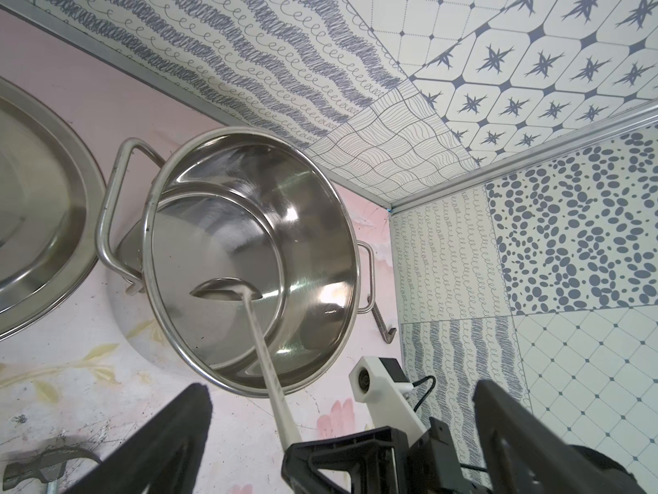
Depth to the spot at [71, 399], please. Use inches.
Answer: I'd say 11.4 inches.
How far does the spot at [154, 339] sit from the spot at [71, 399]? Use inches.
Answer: The distance is about 3.2 inches.
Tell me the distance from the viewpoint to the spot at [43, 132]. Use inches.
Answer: About 12.2 inches from the camera.
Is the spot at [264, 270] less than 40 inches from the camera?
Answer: Yes
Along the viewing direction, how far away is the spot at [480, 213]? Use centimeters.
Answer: That's 71.5 centimeters.
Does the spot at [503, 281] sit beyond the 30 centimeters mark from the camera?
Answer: Yes
